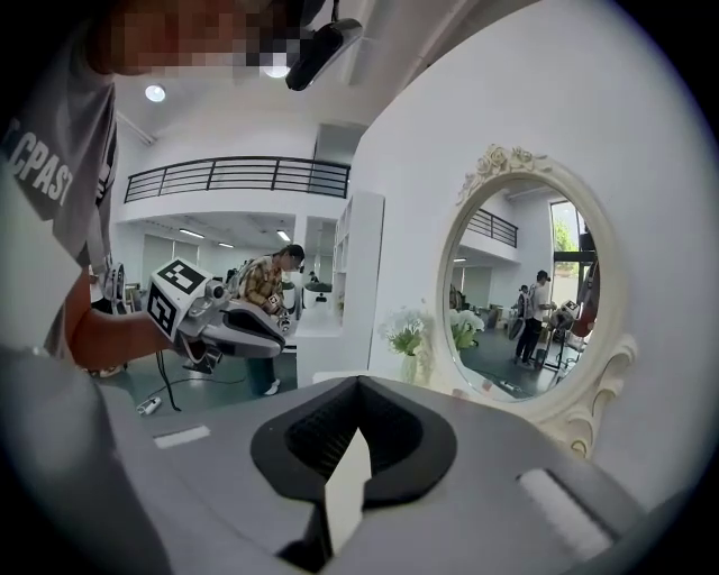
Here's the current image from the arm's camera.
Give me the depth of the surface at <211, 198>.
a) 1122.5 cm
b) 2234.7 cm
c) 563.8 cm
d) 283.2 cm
d)
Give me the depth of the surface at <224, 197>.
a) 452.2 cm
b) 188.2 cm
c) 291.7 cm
c)
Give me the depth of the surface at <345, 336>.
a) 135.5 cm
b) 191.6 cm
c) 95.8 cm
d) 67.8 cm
a)
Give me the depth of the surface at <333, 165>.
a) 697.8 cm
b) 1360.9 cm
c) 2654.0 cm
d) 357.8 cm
d)
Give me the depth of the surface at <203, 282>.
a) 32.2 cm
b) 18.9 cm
b)
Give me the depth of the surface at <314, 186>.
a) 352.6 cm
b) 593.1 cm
a)
